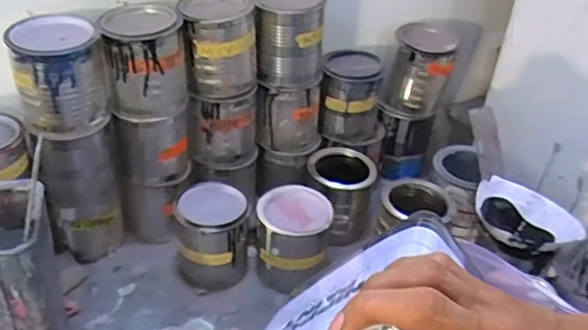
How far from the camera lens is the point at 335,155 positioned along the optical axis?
0.879 metres

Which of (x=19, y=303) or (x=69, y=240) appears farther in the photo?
(x=69, y=240)

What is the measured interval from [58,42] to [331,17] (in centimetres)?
45.4

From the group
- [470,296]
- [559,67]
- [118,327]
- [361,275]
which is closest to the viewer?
[470,296]

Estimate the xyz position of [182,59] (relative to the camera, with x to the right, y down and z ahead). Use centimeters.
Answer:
(-13.7, -13.0, 69.6)

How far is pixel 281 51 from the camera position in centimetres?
77.1

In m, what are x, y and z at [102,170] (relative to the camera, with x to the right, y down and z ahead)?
(-0.246, 0.007, 0.725)

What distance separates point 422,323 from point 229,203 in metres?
0.526

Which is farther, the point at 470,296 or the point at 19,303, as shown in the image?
the point at 19,303

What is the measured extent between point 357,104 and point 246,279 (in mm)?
306

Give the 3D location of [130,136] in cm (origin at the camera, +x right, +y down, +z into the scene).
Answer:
(-21.4, -3.8, 73.8)

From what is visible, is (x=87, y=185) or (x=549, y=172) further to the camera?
(x=549, y=172)

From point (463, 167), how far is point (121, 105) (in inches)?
19.46

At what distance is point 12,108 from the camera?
708 millimetres

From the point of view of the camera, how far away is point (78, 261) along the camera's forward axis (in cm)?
78.5

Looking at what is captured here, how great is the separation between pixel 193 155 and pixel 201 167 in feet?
0.106

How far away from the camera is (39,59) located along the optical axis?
23.44 inches

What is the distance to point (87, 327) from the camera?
0.704 m

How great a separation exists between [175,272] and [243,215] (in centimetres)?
14.0

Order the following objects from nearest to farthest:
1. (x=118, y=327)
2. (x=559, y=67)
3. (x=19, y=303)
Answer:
(x=19, y=303)
(x=118, y=327)
(x=559, y=67)

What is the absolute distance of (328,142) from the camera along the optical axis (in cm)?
92.2

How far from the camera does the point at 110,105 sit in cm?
69.9

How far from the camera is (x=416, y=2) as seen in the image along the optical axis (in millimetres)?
1003
